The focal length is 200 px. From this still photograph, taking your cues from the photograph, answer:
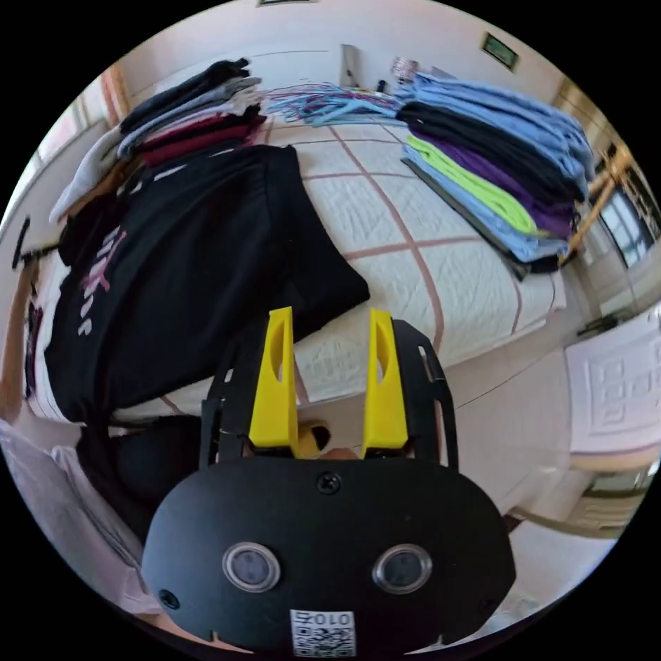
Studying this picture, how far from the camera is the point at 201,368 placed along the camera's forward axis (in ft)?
0.49

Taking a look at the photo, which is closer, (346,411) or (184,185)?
(184,185)

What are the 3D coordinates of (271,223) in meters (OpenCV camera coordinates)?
(-0.063, -0.114, 0.189)

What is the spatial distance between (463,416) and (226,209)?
0.86 metres

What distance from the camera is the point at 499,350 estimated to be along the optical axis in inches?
26.44

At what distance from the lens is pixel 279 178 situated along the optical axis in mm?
212

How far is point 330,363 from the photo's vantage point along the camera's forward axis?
6.94 inches

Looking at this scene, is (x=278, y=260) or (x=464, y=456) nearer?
(x=278, y=260)

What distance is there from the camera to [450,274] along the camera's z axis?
0.19 m

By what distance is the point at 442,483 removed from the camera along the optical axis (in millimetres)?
41

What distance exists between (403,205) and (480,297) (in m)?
0.15

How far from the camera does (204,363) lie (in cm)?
15.0

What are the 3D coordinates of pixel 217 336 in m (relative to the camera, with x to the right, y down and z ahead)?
(-0.098, 0.005, 0.155)

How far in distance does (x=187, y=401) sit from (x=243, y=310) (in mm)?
118

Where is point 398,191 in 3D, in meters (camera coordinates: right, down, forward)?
(0.096, -0.198, 0.233)

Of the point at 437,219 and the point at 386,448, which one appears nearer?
the point at 386,448

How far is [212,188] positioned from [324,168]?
0.17 m

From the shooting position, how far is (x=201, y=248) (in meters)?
0.17

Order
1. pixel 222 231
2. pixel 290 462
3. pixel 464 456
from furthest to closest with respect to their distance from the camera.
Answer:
pixel 464 456 > pixel 222 231 > pixel 290 462

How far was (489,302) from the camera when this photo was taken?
0.19 meters

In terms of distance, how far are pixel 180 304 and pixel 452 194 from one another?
1.275ft

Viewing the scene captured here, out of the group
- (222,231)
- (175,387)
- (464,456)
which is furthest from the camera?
(464,456)

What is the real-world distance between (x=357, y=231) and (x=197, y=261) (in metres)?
0.17
